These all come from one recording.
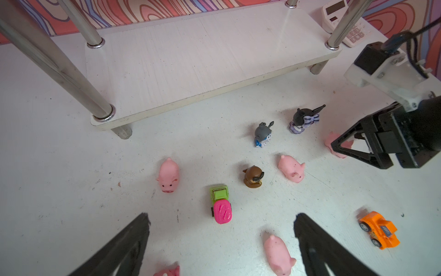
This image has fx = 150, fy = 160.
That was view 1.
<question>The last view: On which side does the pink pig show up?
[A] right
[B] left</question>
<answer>A</answer>
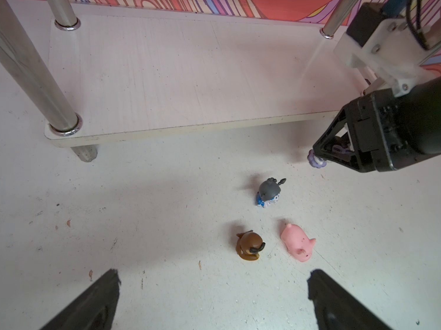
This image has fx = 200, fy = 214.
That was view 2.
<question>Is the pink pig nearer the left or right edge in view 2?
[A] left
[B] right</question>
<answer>B</answer>
